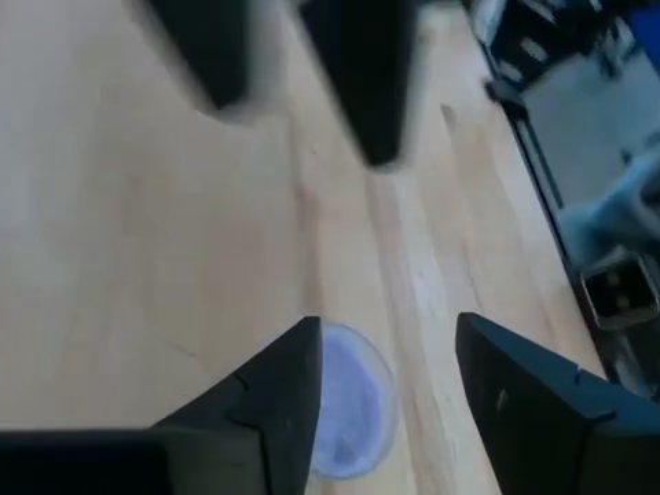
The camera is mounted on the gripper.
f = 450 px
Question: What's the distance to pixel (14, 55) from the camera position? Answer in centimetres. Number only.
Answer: 20.0

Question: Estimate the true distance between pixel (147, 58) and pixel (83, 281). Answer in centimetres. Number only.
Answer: 13.1

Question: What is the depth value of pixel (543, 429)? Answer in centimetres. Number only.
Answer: 6.6

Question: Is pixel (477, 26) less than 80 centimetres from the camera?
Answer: yep

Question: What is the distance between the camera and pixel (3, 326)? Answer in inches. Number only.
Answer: 5.9

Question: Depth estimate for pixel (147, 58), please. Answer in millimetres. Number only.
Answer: 238

